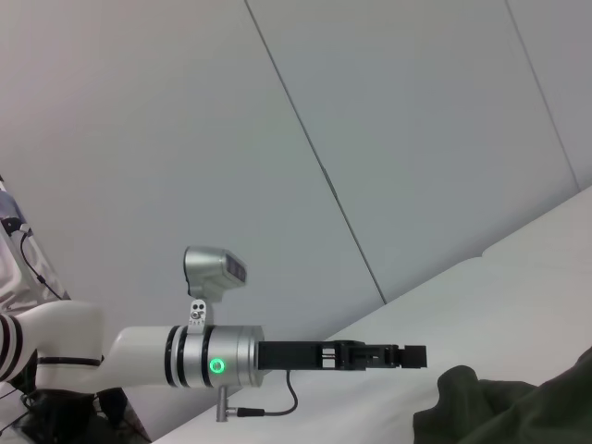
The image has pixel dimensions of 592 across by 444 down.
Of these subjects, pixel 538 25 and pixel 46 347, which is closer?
pixel 46 347

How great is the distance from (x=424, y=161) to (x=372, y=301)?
0.773ft

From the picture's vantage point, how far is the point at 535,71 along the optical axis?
0.921 m

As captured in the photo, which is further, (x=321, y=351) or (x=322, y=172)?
(x=322, y=172)

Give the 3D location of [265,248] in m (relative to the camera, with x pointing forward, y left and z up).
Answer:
(0.831, 0.054, -0.035)

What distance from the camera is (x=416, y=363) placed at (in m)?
0.515

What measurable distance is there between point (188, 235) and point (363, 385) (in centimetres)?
32.7

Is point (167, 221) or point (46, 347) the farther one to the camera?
point (167, 221)

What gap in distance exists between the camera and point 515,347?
56.5cm

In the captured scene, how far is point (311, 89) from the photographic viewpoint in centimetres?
82.6

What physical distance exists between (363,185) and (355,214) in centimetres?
4.6

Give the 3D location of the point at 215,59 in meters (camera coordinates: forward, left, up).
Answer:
(0.782, 0.118, 0.229)

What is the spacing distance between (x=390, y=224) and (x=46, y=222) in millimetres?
496

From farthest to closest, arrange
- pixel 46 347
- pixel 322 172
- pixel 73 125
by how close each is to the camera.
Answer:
pixel 322 172 → pixel 73 125 → pixel 46 347

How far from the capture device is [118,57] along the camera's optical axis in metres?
0.747

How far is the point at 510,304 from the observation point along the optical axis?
25.92 inches

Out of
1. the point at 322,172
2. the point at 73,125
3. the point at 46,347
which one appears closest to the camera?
the point at 46,347

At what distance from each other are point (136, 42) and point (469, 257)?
1.963ft

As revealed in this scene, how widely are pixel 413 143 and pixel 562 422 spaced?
54.1 cm

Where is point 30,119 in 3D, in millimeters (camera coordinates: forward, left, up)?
(727, 348, 135)

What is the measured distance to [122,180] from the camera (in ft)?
2.513

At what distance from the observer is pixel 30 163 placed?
73.3cm

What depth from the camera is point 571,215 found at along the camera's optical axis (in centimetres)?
84.3
